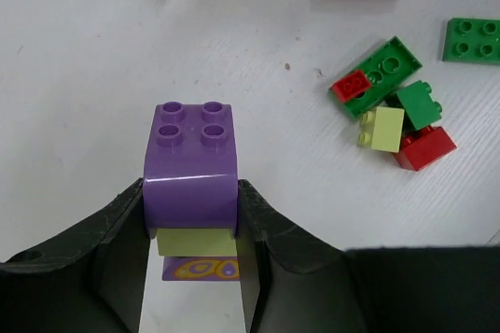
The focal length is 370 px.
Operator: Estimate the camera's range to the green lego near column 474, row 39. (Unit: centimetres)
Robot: ~27.3 centimetres
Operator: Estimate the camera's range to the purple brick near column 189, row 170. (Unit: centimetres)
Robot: ~12.4 centimetres
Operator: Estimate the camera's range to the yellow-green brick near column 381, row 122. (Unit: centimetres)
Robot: ~26.4 centimetres
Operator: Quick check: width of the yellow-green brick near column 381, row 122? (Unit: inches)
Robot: ~1.2 inches
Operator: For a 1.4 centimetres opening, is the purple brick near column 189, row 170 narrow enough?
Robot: No
